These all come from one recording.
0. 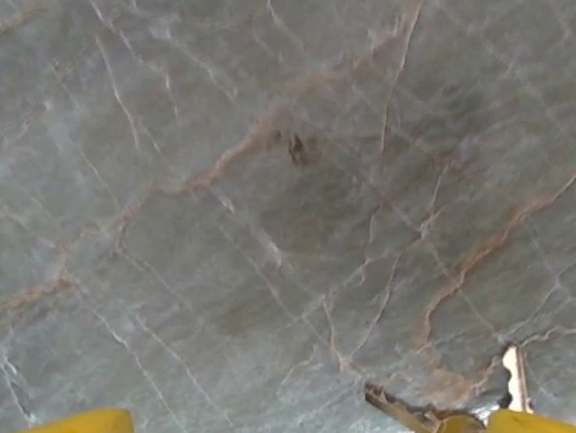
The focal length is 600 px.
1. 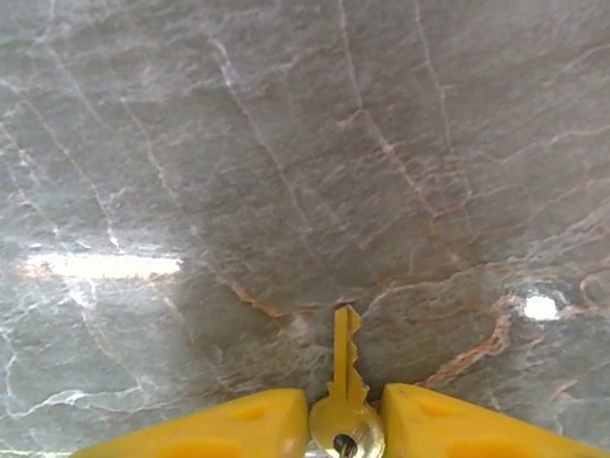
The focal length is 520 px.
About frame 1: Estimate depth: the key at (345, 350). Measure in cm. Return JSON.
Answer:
{"result_cm": 8.6}
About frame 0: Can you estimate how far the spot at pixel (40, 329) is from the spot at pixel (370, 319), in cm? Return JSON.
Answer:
{"result_cm": 8.2}
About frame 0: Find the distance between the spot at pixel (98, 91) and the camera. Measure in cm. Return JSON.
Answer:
{"result_cm": 13.9}
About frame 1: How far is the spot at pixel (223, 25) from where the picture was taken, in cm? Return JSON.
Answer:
{"result_cm": 6.8}
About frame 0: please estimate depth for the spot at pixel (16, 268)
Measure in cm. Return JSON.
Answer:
{"result_cm": 15.0}
